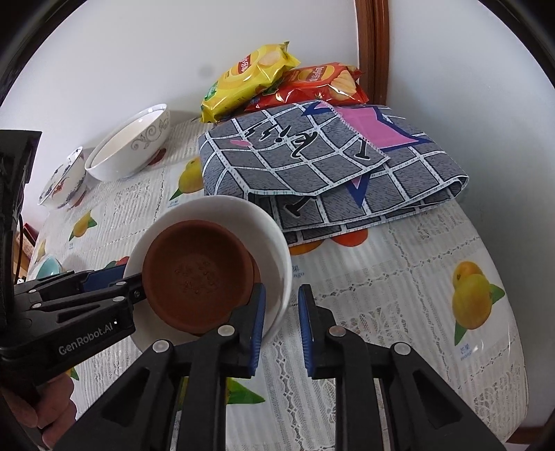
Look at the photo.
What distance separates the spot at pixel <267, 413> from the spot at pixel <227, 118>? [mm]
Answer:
My estimate is 407 mm.
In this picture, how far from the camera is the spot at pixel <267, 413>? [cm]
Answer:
Depth: 11.5 cm.
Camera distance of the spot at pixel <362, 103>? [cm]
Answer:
It's 24.3 cm away.
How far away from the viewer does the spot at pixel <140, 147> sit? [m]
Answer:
Somewhere near 0.257 m.
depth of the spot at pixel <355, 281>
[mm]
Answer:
Its depth is about 162 mm.
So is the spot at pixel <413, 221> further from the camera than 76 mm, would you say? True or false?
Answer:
True
